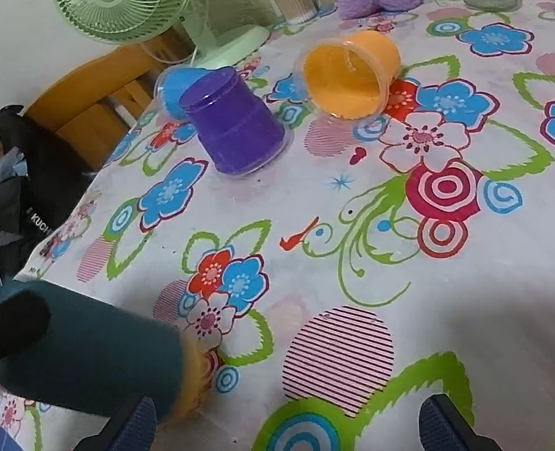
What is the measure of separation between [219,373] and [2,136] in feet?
3.81

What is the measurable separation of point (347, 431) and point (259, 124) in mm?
232

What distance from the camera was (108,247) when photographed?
0.36m

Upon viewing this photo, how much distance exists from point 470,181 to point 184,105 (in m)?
0.21

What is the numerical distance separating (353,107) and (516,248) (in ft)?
0.62

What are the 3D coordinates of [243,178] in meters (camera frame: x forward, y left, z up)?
(0.318, 0.028, 0.041)

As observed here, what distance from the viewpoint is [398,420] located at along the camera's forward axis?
14.4 centimetres

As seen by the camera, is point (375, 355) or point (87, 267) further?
point (87, 267)

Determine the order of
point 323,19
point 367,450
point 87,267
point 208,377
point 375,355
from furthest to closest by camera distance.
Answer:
point 323,19
point 87,267
point 208,377
point 375,355
point 367,450

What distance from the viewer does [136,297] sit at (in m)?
0.29

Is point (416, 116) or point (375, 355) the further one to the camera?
point (416, 116)

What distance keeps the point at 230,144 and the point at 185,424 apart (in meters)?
0.21

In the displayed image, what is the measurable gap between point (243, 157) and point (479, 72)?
0.22 metres

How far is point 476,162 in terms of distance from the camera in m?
0.22

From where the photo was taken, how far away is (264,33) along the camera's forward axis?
573 millimetres

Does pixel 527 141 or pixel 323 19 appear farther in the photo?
pixel 323 19

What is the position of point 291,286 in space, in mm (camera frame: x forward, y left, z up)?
(221, -8, -36)

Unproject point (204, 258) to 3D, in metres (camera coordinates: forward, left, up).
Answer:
(0.276, 0.054, -0.023)

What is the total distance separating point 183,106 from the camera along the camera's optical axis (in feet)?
0.92

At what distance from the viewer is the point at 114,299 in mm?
301

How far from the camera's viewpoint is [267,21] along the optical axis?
626mm

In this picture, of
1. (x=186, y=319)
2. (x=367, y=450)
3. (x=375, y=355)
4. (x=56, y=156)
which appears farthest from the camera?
(x=56, y=156)

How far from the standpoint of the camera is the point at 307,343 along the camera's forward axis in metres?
0.19
